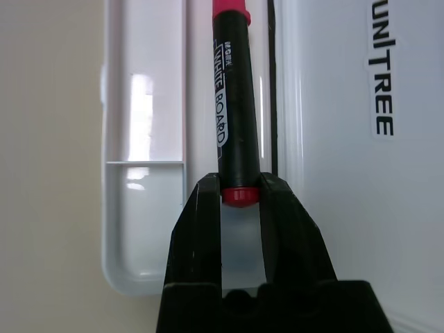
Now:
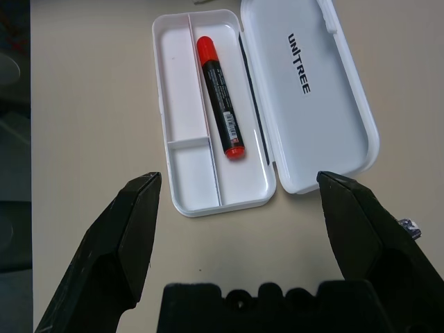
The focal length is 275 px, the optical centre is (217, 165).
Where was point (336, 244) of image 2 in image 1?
on the gripper
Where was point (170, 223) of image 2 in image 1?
[100, 292]
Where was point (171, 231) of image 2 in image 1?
[101, 304]
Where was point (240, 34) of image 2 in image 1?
out of view
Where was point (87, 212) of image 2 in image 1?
out of view
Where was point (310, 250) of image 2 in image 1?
out of view
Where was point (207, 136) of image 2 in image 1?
[182, 159]
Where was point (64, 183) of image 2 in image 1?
out of view
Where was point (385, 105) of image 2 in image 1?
out of view
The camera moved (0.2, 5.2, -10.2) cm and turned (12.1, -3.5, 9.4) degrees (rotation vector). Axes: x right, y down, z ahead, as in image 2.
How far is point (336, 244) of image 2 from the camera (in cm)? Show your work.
In image 1: it moves with the camera, so can't triangulate
Depth by eye ~ 10.4 cm
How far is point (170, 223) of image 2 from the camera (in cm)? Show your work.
In image 1: (100, 292)
Lens distortion: small
Corrected for the turn = (100, 292) rotated by (-12.1, 3.5, -9.4) degrees = (134, 386)
Shift in y = 386 - 223 = 163 px
Pixels from centre = 386 - 165 = 221 px
Depth = (focal length * move down - pixels from centre * move ahead) / shift = (275 * 5.2 - 221 * (-10.2)) / 163 = (1430 - (-2254.2)) / 163 = 3684.2 / 163 = 22.6 cm
